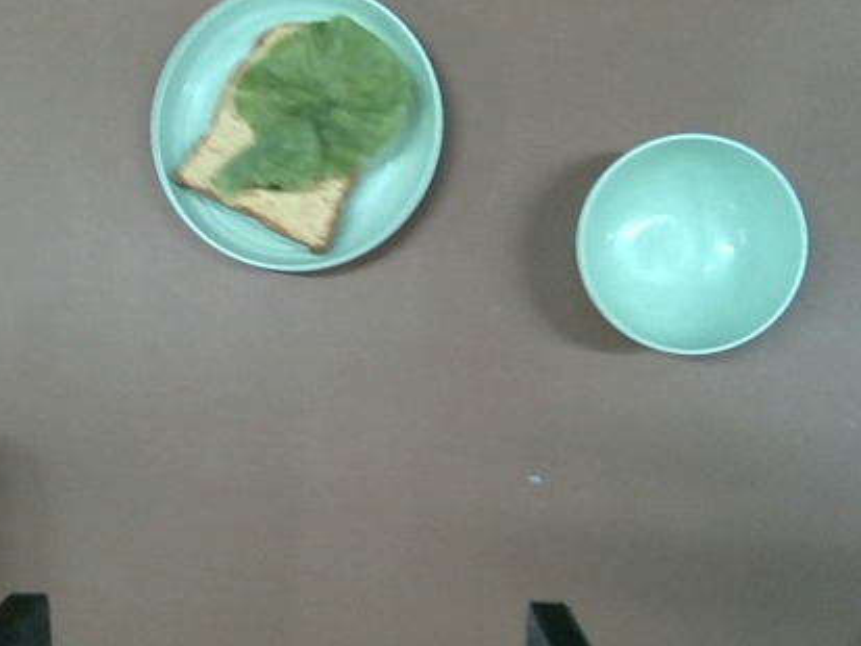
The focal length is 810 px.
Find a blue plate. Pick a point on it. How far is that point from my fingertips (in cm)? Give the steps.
Where the fingertips would meet: at (289, 645), depth ≈ 16.4 cm
Blue plate: at (219, 40), depth ≈ 56.3 cm
Ahead = object depth − fingertip depth = 56.3 − 16.4 = 39.9 cm
Right of the fingertips ≈ -7.4 cm
Down from the fingertips ≈ -27.2 cm
Total distance = √(ahead² + right² + down²) = √(39.9² + (-7.4)² + (-27.2)²) = 48.9 cm
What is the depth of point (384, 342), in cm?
56.2
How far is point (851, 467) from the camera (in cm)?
52.6
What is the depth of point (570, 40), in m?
0.55
